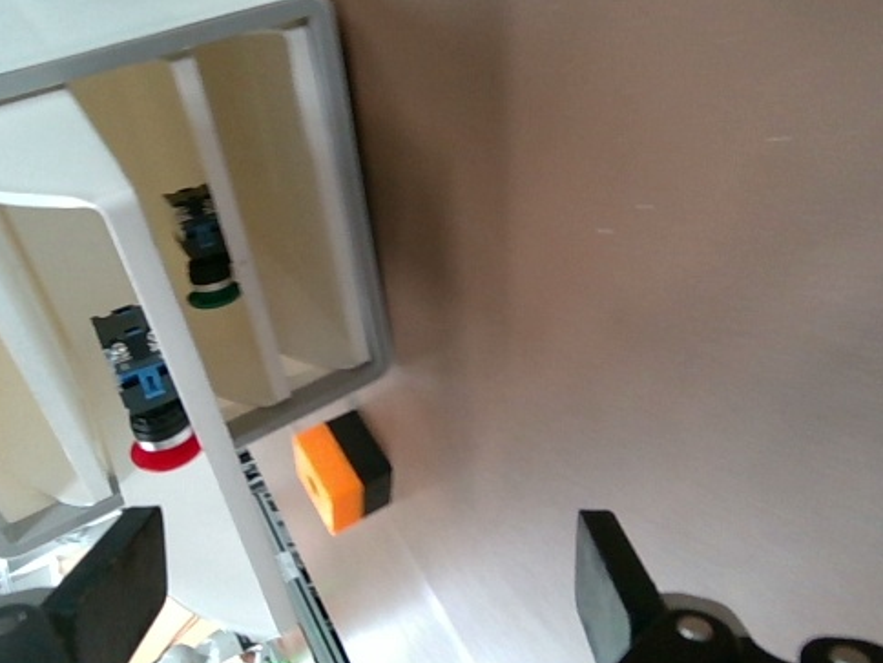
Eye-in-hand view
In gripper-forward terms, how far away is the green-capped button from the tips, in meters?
0.307 meters
